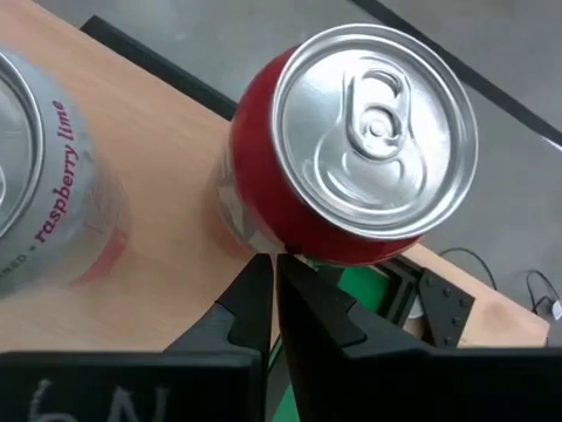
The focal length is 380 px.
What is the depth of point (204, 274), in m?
0.196
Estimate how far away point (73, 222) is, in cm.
8.9
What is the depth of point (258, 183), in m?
0.092
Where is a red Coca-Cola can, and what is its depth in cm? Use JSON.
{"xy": [347, 169], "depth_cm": 8.3}
